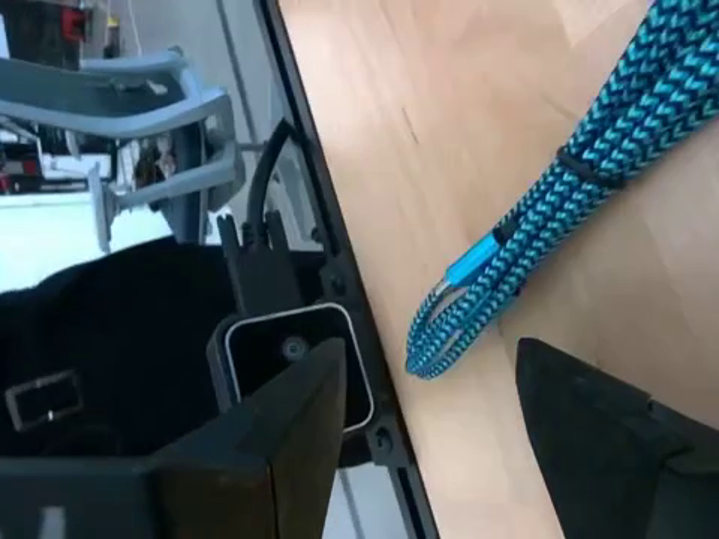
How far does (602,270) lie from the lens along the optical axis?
9.0cm

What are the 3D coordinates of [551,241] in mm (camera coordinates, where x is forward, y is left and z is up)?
(97, -40, 6)

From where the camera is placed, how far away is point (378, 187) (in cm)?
15.3

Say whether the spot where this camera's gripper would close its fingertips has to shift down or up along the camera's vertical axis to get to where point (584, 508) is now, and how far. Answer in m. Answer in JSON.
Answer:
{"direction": "down", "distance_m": 0.019}

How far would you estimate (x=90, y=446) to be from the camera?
44.4 centimetres

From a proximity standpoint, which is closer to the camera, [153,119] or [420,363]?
[420,363]

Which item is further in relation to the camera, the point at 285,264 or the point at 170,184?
the point at 170,184

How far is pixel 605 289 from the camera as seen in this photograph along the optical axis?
0.091 metres

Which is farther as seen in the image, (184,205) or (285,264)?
(184,205)

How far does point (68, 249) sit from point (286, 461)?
2610 mm

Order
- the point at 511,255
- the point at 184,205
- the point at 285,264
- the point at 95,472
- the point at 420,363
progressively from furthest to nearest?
the point at 184,205
the point at 285,264
the point at 420,363
the point at 511,255
the point at 95,472

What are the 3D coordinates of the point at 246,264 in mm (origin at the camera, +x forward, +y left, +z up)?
(184, 42, 2)

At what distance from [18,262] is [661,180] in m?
2.632

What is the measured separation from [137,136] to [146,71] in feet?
0.841

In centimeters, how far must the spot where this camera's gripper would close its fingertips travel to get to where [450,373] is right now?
3.0

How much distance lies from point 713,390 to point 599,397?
2.2 cm

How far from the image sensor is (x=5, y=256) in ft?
7.268

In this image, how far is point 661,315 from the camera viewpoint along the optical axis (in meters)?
0.082

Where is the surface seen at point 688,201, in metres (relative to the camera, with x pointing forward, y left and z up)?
(0.076, -0.054, 0.011)

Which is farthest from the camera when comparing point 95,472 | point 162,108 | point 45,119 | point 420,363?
point 162,108

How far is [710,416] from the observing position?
3.07 inches

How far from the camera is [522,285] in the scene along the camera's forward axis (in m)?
0.107

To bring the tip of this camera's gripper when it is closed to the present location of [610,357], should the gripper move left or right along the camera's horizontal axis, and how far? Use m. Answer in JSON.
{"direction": "right", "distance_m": 0.032}

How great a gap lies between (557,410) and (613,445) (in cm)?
1.6

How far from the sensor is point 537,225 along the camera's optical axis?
0.097 meters

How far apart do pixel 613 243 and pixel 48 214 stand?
9.068 feet

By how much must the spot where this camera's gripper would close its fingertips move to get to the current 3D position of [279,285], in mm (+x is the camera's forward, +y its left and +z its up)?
(76, 47, 13)
